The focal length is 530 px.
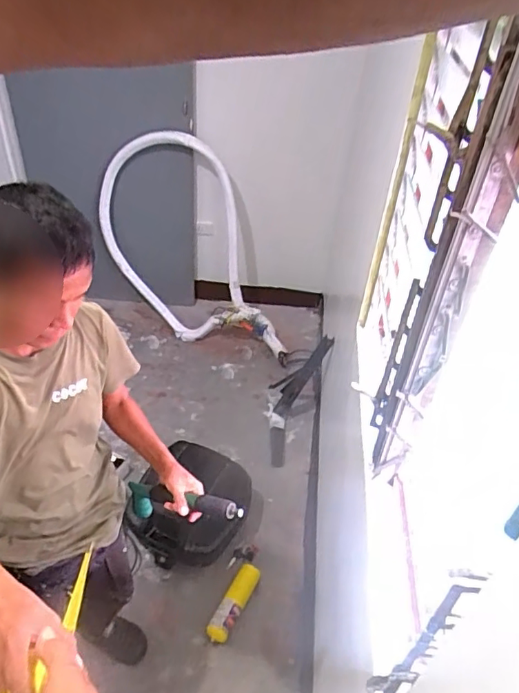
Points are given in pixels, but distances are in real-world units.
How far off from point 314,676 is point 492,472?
1.024 metres

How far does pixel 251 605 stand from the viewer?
185.0 centimetres

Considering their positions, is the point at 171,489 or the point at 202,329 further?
the point at 202,329

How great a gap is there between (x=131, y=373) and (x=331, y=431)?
4.480 feet

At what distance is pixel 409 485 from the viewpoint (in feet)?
3.593

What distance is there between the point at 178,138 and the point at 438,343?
1.933 meters

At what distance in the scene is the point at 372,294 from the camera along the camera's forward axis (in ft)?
4.745

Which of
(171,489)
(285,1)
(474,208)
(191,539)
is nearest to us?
(285,1)

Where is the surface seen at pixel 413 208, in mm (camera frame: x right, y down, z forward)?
(371, -332, 1277)

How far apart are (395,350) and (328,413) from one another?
131.5 cm

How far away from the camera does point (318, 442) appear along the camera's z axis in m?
2.358

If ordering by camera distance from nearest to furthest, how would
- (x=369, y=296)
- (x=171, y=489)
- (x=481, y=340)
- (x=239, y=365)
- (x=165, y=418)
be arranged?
1. (x=481, y=340)
2. (x=171, y=489)
3. (x=369, y=296)
4. (x=165, y=418)
5. (x=239, y=365)

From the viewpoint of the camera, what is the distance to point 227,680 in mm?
1628

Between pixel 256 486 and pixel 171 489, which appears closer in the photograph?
pixel 171 489

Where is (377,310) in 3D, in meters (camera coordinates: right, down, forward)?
(0.328, -0.099, 1.468)

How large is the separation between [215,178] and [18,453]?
6.345 feet

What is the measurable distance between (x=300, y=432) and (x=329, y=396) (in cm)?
23.8

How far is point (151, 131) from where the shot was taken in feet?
7.791

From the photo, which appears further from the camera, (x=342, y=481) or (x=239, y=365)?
(x=239, y=365)

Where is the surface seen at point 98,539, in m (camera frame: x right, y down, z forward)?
(-0.333, 0.401, 1.085)

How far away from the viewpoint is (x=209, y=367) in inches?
108.99

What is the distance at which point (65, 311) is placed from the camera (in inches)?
31.42

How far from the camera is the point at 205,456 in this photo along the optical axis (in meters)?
1.961
